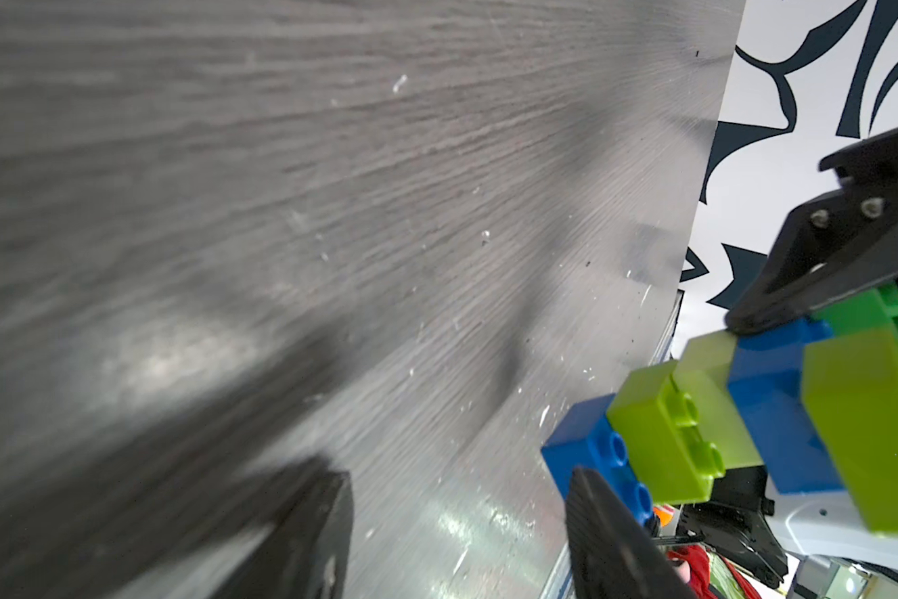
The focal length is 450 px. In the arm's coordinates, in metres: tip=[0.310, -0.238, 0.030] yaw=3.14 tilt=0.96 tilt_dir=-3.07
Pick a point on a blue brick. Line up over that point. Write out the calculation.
Blue brick: pixel (779, 413)
Where the gripper would land: (386, 462)
Offset right in the image ≈ 0.072 m
Offset up in the image ≈ -0.002 m
Image right, in the arm's axes = (cos(yaw), sin(yaw)) = (cos(3.14), sin(3.14)) = (-1.000, 0.002)
Image up, in the arm's axes = (-sin(yaw), cos(yaw)) = (-0.002, -1.000)
Move = offset right * image right + offset up * image up = 0.072 * (-1.000, 0.002) + (-0.002) * (-0.002, -1.000) = (-0.072, 0.002) m
Target = tip + move = (0.310, -0.238) + (-0.072, 0.002) = (0.238, -0.236) m
Length of the move = sqrt((-0.072)^2 + 0.002^2) = 0.072 m
Lined up before the move (within 0.02 m)? 0.072 >= 0.02, so no
